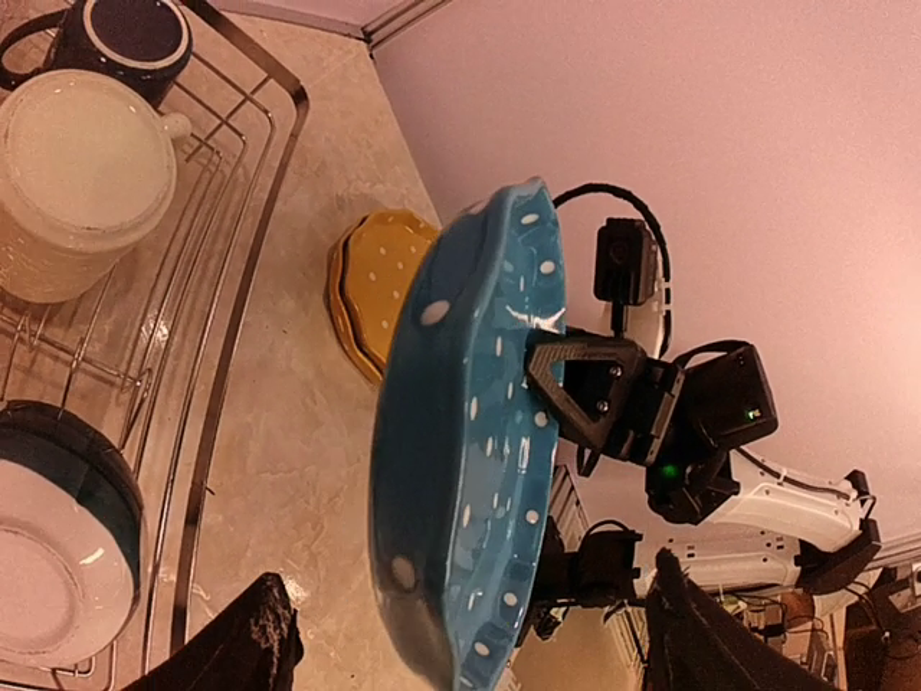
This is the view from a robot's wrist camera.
How far is it, along the gripper's heading, from the fingertips to the blue plate at (442, 432)?
2.4 centimetres.
How much approach distance remains between the fingertips and the cream mug at (88, 157)?
13.0 centimetres.
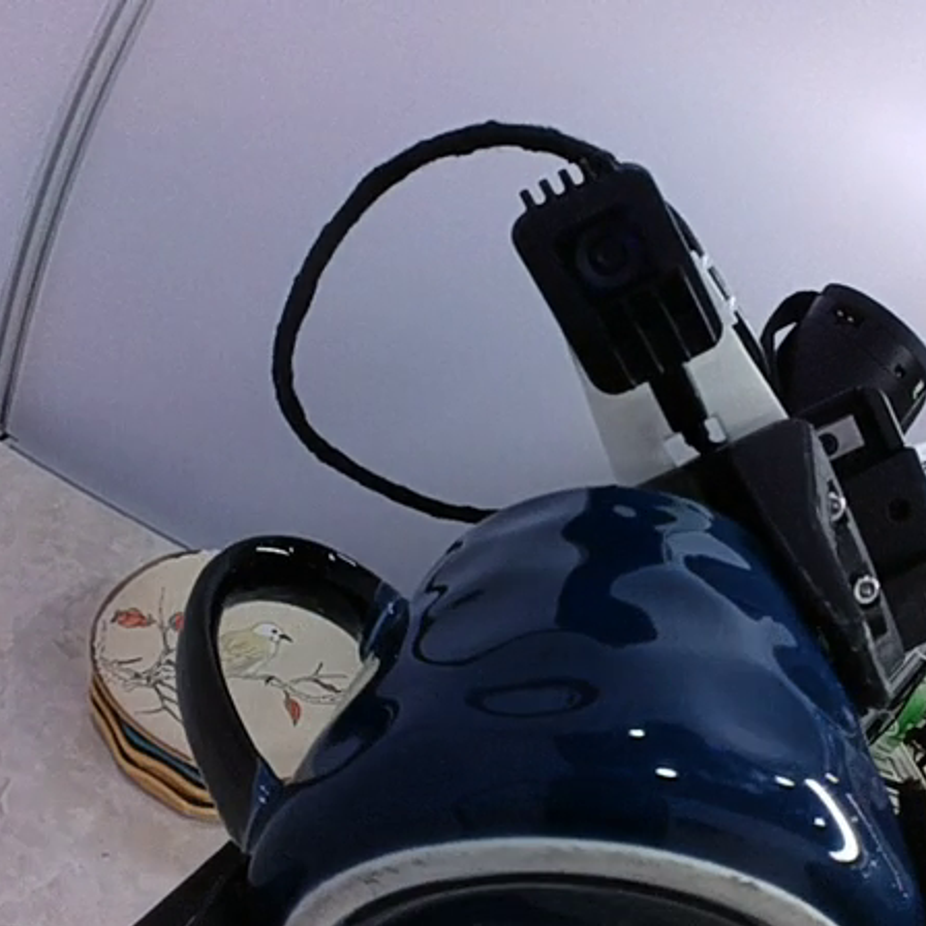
How far is it, along the gripper's heading, from the fingertips to the cream bird-pattern plate at (294, 666)?
30.5 centimetres.
